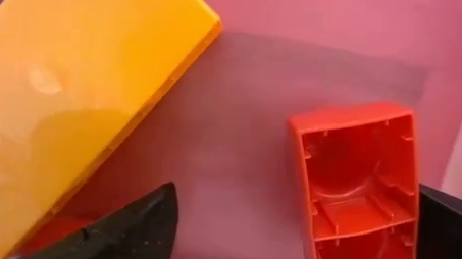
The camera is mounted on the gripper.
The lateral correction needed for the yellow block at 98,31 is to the left.
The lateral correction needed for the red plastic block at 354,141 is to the right.
